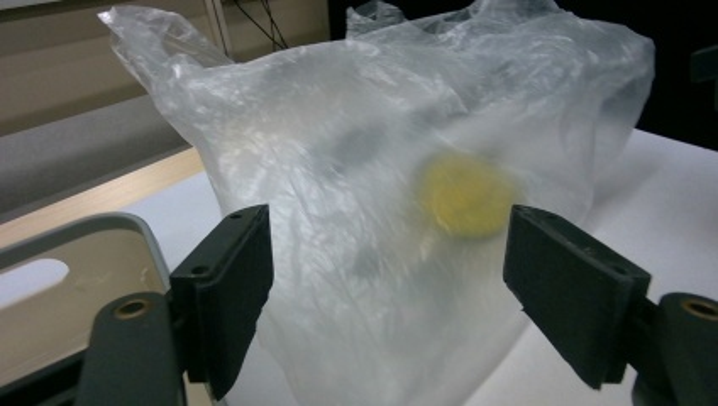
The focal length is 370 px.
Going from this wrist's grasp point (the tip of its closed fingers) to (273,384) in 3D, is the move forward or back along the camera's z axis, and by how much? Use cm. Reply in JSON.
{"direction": "forward", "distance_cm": 12.1}

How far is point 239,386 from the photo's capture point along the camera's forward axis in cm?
23.4

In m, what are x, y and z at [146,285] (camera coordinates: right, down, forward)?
(-0.152, 0.058, 0.262)

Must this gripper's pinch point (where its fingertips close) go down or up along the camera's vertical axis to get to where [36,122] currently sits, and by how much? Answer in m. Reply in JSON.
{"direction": "up", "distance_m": 0.289}

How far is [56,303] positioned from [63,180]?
69.64 inches

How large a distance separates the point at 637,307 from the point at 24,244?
0.967 ft

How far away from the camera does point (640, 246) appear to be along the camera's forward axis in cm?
30.7

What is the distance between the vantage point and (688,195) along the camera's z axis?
0.354 meters

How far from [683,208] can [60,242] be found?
50.3 cm

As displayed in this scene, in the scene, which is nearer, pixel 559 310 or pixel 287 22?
pixel 559 310

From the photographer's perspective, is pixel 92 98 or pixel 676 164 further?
pixel 92 98

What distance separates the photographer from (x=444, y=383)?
0.232 metres

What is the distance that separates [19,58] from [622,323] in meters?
1.630

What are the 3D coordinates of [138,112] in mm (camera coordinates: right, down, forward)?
(-1263, -523, 2089)

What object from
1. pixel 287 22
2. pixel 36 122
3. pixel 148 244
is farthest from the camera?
pixel 287 22

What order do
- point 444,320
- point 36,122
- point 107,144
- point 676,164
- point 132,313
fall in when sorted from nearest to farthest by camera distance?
point 132,313 → point 444,320 → point 676,164 → point 36,122 → point 107,144

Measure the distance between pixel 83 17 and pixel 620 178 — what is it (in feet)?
5.096

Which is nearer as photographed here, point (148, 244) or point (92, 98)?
point (148, 244)

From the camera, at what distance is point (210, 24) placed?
1.475 meters

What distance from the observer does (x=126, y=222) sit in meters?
0.235

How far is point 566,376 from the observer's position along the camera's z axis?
9.10 inches

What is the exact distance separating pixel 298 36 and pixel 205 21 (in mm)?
417

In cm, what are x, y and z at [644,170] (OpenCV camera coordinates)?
(30.3, -3.6, 38.7)

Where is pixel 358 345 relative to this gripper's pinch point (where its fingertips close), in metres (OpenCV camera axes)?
(-0.010, 0.087, 0.129)

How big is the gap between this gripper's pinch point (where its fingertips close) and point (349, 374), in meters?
0.160

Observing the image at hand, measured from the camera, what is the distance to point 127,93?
140.4 centimetres

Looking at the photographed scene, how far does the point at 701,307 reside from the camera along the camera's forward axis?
62 mm
